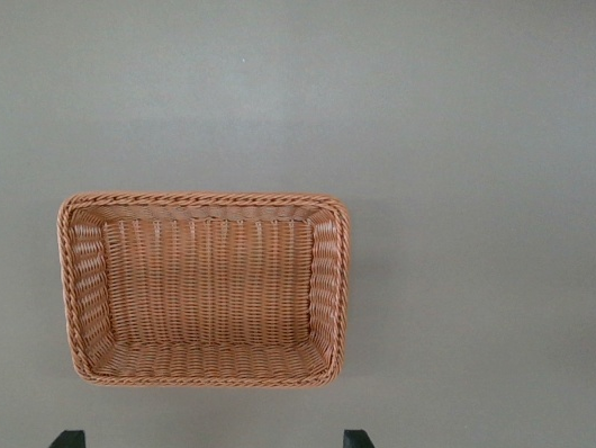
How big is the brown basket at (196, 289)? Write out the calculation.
Physical size ≈ 34.2 cm
Edges: (64, 289), (346, 289)
Apparent size = 346 - 64 = 282 px
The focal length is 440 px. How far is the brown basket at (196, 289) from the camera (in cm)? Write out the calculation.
Depth = focal length * physical size / apparent size = 440 * 34.2 / 282 = 53.4 cm
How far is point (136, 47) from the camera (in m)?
0.518
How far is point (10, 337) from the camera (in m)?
0.603
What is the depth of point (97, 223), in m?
0.556
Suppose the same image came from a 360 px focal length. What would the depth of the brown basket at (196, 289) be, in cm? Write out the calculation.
Depth = focal length * physical size / apparent size = 360 * 34.2 / 282 = 43.7 cm
